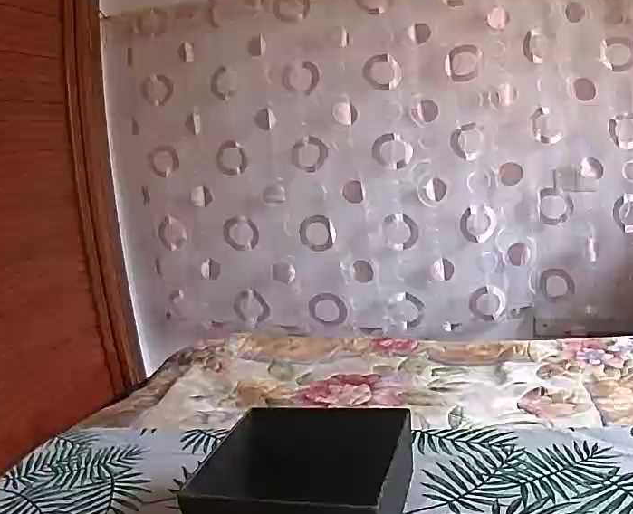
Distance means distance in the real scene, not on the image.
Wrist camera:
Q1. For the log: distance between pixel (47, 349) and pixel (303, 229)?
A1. Around 126 cm, point to point.

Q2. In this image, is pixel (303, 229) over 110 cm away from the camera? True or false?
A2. true

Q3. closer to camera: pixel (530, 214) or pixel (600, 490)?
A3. Should be pixel (600, 490).

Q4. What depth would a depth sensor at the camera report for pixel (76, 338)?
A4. It's about 134 cm away.

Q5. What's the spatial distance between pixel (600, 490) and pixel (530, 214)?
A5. About 188 cm.

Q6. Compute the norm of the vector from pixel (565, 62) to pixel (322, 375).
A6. About 153 cm.

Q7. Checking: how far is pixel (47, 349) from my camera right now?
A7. Depth: 122 cm.

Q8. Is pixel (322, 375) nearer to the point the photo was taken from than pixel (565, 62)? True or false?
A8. true

